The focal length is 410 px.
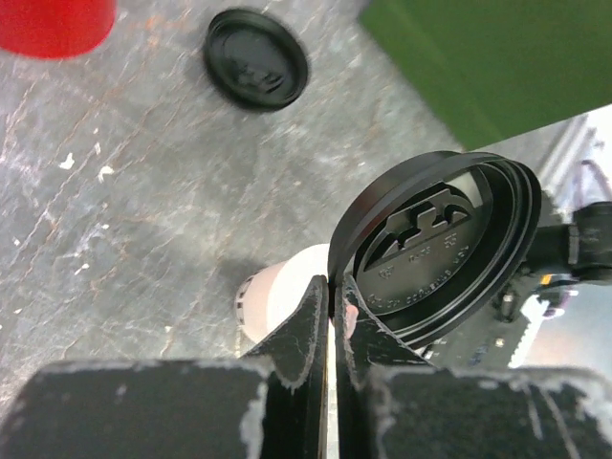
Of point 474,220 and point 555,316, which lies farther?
point 555,316

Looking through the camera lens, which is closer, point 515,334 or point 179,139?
point 179,139

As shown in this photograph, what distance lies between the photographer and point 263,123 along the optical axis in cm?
38.4

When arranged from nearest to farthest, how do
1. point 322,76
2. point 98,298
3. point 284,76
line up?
point 98,298 < point 284,76 < point 322,76

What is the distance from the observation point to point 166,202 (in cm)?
33.6

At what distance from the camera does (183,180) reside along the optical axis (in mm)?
344

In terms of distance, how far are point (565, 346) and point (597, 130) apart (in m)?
0.379

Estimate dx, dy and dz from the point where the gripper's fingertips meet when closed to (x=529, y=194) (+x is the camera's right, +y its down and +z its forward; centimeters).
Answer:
(7.6, -3.2, 0.3)

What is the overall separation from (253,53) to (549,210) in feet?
1.499

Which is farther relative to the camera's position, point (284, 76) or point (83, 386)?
point (284, 76)

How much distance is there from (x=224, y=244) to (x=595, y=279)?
15.69 inches

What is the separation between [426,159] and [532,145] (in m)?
0.541

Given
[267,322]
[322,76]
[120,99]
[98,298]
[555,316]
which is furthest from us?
[555,316]

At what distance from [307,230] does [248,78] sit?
5.64 inches

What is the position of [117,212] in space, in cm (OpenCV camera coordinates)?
(-14.1, -1.2, 31.9)

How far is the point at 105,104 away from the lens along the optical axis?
0.325 meters

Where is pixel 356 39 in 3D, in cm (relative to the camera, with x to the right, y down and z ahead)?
(5.5, -20.7, 44.6)

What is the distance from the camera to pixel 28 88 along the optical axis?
30.4 cm

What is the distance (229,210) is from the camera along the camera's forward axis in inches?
14.14

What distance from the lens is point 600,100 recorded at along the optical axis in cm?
35.9

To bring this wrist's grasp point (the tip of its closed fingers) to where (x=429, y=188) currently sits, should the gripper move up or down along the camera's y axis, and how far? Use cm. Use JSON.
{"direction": "up", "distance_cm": 3.4}

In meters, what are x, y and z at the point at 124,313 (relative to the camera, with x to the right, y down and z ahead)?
(-0.133, 0.062, 0.314)

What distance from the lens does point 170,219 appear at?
336 millimetres

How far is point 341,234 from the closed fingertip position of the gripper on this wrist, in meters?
0.023

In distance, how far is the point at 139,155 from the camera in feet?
1.087

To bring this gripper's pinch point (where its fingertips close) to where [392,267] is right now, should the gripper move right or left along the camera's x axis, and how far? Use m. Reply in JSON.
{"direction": "right", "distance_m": 0.024}

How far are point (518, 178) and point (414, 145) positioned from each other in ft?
1.098
